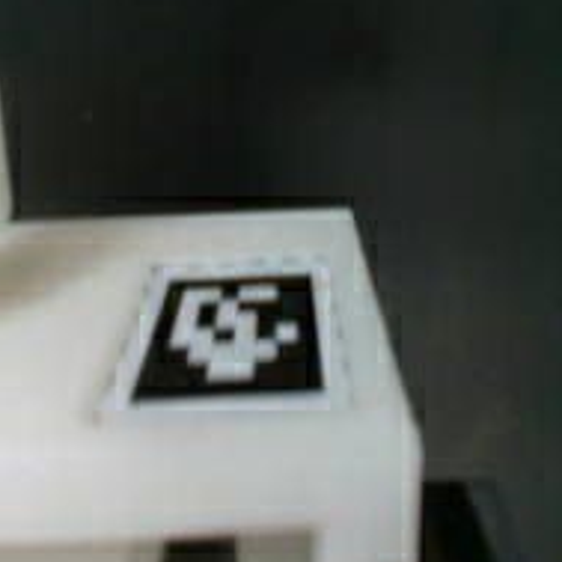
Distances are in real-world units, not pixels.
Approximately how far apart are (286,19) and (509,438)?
0.100 m

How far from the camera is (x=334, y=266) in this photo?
0.217 feet

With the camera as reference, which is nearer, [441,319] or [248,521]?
[248,521]

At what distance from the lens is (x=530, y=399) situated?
14.5cm

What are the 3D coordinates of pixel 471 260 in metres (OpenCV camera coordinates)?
(0.055, -0.003, 0.134)

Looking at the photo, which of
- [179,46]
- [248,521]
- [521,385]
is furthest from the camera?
[521,385]

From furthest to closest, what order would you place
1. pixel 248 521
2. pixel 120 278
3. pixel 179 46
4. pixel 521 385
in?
pixel 521 385
pixel 179 46
pixel 120 278
pixel 248 521

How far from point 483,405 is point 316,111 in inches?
2.91

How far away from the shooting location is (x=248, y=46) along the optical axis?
0.121 m

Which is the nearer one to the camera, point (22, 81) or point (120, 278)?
point (120, 278)

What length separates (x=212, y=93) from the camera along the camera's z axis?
12.4 centimetres

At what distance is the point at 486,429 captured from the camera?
147 mm

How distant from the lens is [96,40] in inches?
4.74

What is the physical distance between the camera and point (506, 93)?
0.124 m

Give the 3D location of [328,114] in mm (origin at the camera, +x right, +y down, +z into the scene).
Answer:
(13, -25, 125)

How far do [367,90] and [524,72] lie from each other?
0.041 meters

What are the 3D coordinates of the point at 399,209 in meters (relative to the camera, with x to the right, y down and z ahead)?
(0.033, -0.011, 0.131)

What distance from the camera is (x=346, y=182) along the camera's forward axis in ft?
0.424

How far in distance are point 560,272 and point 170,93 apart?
0.114 meters

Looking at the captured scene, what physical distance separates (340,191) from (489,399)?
61 mm

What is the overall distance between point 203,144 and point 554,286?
10.3cm

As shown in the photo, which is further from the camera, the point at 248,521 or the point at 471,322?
the point at 471,322

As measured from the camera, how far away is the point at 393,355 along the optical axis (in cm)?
14.2
